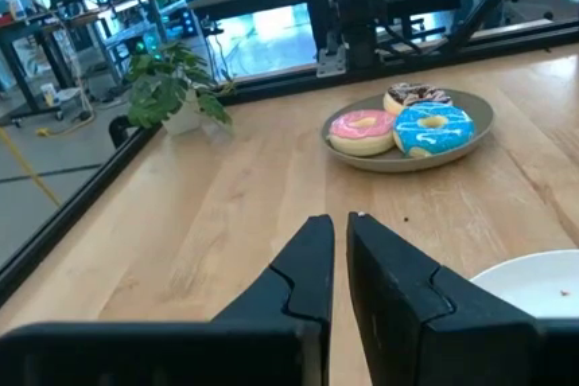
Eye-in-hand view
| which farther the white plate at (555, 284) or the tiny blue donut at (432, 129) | tiny blue donut |
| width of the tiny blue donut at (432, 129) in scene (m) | 0.08 |
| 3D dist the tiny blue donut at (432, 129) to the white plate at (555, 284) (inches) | 8 |
